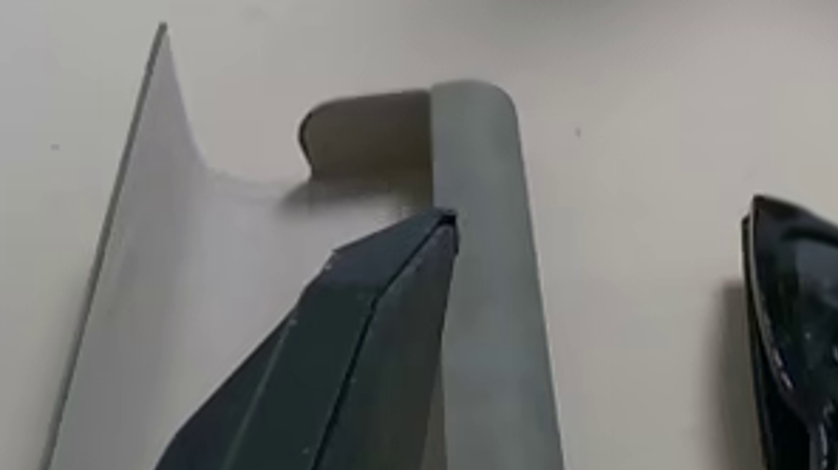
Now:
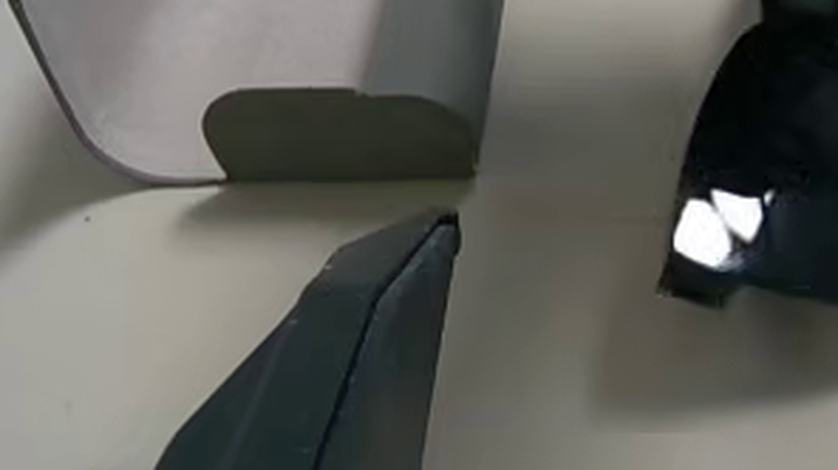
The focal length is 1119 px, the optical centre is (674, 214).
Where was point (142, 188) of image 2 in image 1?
out of view
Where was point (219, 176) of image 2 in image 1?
out of view
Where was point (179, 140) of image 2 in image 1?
out of view
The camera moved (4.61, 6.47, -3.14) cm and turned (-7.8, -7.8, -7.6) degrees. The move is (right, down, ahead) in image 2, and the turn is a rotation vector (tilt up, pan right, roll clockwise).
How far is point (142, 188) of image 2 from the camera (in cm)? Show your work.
In image 1: out of view, so can't triangulate
Depth by eye ≈ 25.0 cm
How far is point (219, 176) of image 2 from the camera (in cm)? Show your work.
In image 1: out of view, so can't triangulate
Depth by eye ≈ 25.0 cm
